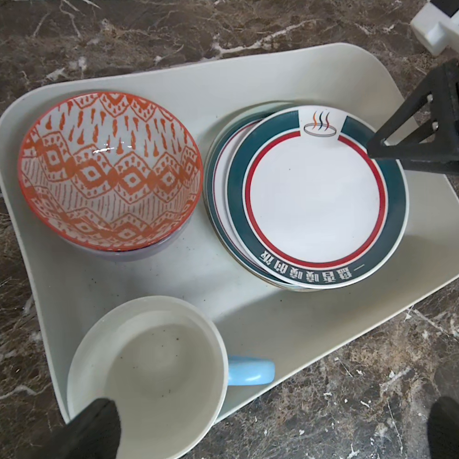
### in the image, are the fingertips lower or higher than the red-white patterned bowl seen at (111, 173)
In the image, the fingertips appear lower than the red-white patterned bowl seen at (111, 173).

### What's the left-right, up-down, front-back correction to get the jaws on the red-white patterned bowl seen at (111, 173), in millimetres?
Looks like 131 millimetres left, 14 millimetres up and 200 millimetres forward.

